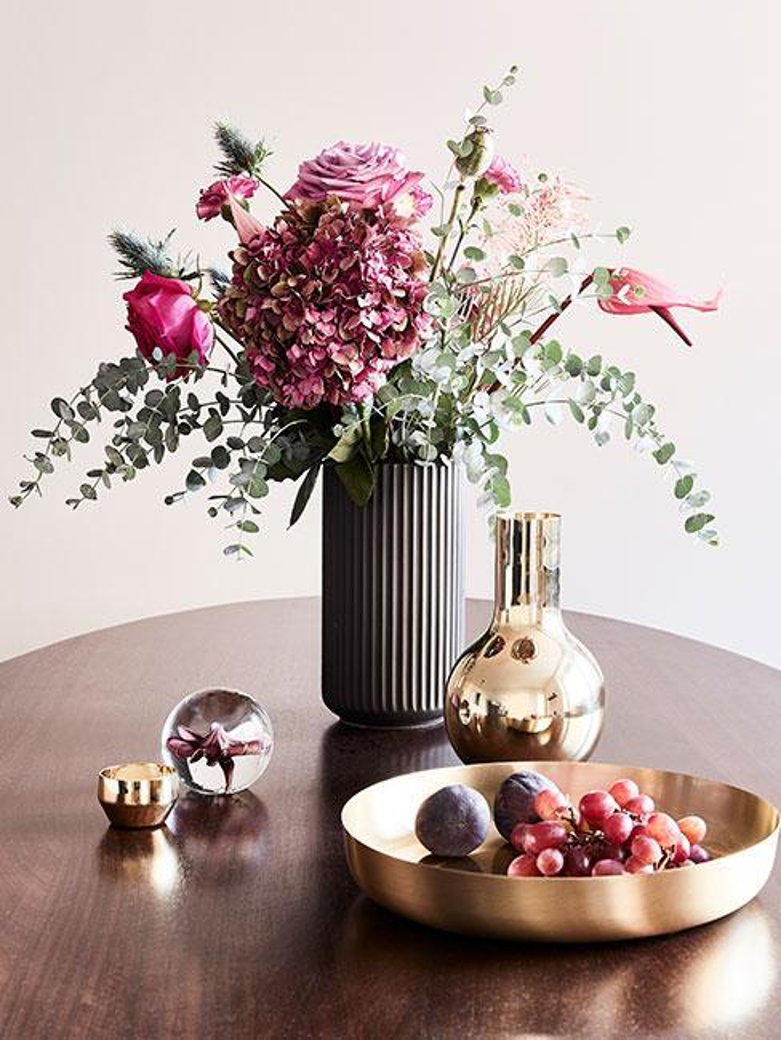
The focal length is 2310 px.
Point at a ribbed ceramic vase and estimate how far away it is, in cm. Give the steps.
Pixel: (392, 594)
Opposite edges: (380, 725), (405, 463)
Size in pixels = √((405 - 380)² + (725 - 463)²) = 263 px
Actual size ≈ 21.3 cm
Depth = focal length × actual size / size in pixels = 2310 × 21.3 / 263 = 187.1 cm
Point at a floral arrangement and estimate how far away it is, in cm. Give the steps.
Pixel: (367, 333)
Opposite edges: (55, 400), (717, 300)
Size in pixels = √((717 - 55)² + (400 - 300)²) = 670 px
Actual size ≈ 51.1 cm
Depth = focal length × actual size / size in pixels = 2310 × 51.1 / 670 = 176.2 cm
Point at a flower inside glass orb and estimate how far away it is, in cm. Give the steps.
Pixel: (218, 741)
Opposite edges: (162, 740), (272, 741)
Size in pixels = √((272 - 162)² + (741 - 740)²) = 110 px
Actual size ≈ 8.1 cm
Depth = focal length × actual size / size in pixels = 2310 × 8.1 / 110 = 170.1 cm
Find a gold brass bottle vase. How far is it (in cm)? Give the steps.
Pixel: (525, 660)
Opposite edges: (522, 759), (532, 512)
Size in pixels = √((532 - 522)² + (759 - 512)²) = 247 px
Actual size ≈ 17.9 cm
Depth = focal length × actual size / size in pixels = 2310 × 17.9 / 247 = 167.4 cm
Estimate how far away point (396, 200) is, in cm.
170.6
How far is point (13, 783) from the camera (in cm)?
171.5
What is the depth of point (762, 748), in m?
1.806
